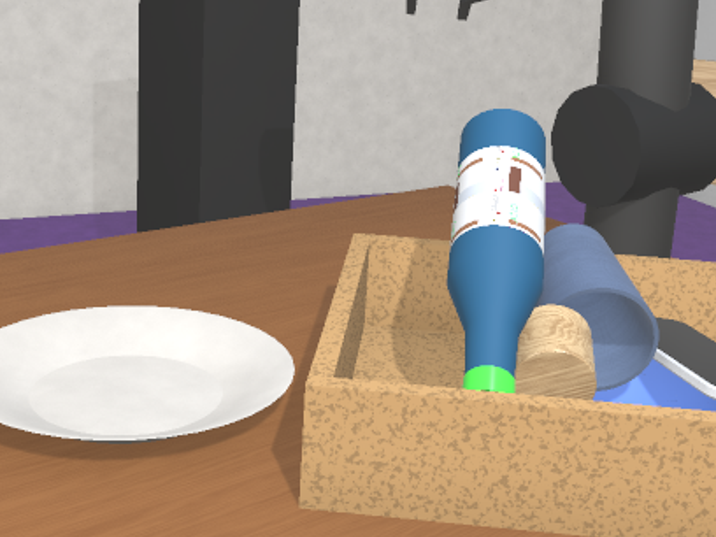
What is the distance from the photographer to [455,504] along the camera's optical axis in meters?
0.650

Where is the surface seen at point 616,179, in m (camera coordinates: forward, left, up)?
(0.927, -0.208, 0.071)

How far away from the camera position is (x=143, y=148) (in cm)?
208.0

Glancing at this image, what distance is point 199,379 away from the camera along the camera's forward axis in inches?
31.75

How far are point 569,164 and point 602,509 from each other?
395mm

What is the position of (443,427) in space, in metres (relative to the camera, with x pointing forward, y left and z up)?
(0.636, -0.046, -0.086)

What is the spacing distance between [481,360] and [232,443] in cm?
17.2

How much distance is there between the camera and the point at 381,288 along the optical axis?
3.010 ft

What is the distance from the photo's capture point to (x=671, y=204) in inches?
37.83

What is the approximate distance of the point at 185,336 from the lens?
2.810ft

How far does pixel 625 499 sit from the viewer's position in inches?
25.19

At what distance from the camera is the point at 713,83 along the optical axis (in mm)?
1902

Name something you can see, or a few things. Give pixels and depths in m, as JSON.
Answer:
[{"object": "bottle", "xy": [497, 241], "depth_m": 0.707}, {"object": "cylinder", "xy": [555, 355], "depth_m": 0.684}, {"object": "plate", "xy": [121, 372], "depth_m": 0.810}, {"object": "cup", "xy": [606, 315], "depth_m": 0.826}]
